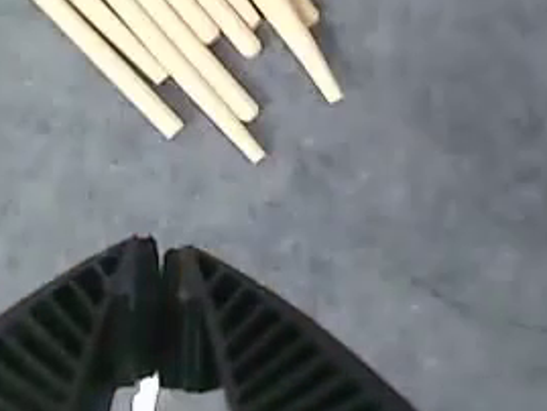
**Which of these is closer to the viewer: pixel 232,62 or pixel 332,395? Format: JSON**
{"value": "pixel 332,395"}

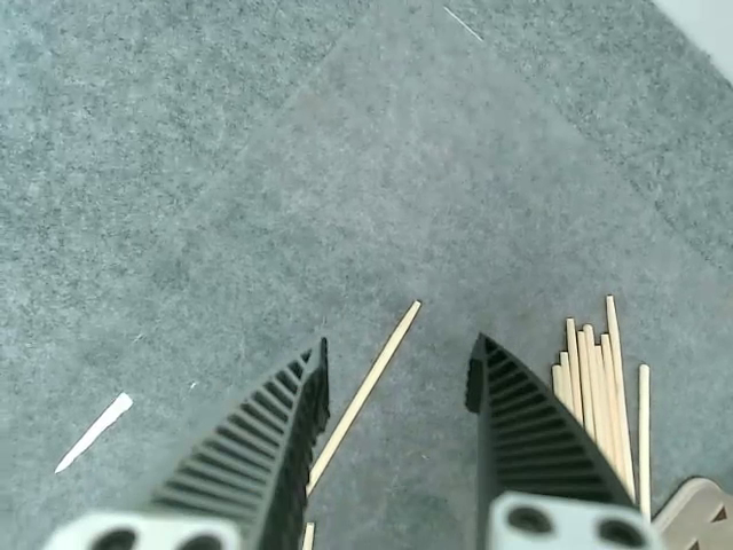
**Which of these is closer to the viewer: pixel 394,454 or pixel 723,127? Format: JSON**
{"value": "pixel 394,454"}

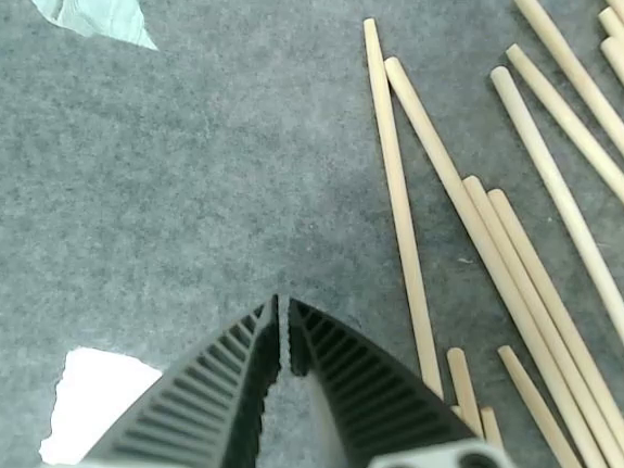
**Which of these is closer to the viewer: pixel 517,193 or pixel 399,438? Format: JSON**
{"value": "pixel 399,438"}

